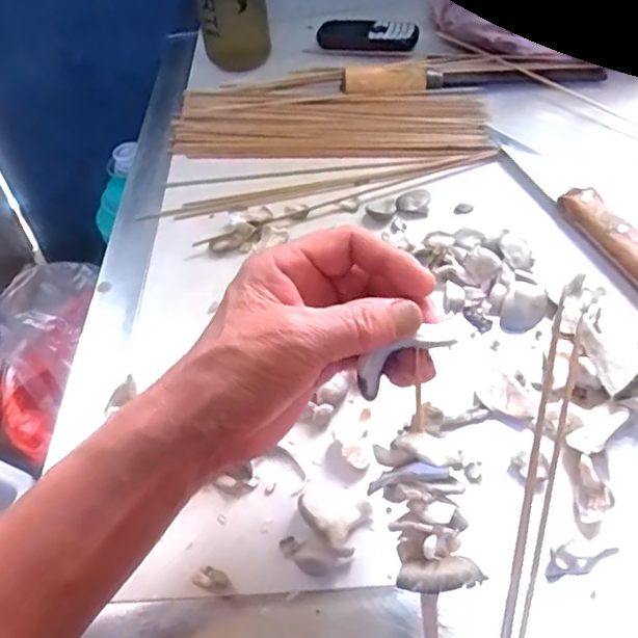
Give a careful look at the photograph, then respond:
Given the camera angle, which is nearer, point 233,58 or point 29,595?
point 29,595

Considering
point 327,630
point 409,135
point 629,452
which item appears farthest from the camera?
point 409,135

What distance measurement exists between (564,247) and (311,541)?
0.953 feet

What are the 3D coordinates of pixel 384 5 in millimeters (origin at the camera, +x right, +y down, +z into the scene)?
(80, -382, 756)

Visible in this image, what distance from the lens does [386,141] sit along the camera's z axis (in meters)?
0.573

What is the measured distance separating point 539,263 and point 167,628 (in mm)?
339

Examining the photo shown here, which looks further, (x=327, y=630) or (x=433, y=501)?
(x=327, y=630)

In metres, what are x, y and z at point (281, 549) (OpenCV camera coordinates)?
(-0.020, 0.122, 0.330)

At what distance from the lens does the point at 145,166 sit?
0.573m

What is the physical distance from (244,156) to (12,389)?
39.5cm

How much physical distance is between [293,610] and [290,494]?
62mm

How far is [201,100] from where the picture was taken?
635 millimetres

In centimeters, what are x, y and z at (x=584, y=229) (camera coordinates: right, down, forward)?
(19.9, -6.7, 46.5)

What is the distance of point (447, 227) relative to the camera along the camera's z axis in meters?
0.496

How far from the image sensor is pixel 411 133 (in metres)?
0.576

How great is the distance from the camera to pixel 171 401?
0.259 metres

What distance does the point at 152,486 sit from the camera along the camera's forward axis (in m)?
0.266

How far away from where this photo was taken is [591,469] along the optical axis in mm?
330

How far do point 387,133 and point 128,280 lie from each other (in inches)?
10.74

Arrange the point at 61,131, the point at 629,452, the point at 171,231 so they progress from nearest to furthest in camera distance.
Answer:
1. the point at 629,452
2. the point at 171,231
3. the point at 61,131

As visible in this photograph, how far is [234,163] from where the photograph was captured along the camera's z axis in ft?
1.885

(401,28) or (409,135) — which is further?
(401,28)

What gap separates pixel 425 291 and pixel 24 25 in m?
0.900
